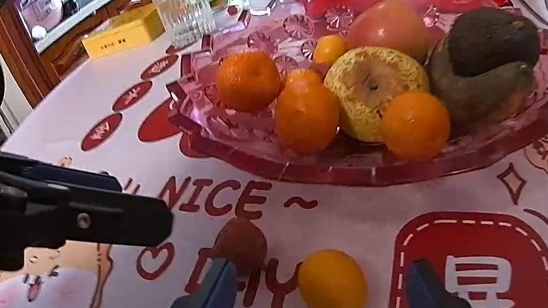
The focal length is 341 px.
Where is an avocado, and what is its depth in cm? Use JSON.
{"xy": [492, 40], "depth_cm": 16.4}
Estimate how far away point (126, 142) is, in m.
0.300
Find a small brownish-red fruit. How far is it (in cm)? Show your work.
Position in the image: (241, 241)
Opposite edges: (220, 231), (265, 263)
Apparent size = √((265 − 220)² + (263 − 231)²) = 55 px
Physical size ≈ 3.0 cm
Distance from the camera = focal length × physical size / apparent size = 341 × 3.0 / 55 = 18.6 cm
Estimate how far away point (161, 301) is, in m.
0.179
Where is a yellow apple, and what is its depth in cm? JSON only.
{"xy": [371, 90], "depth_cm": 20.2}
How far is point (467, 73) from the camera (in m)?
0.192
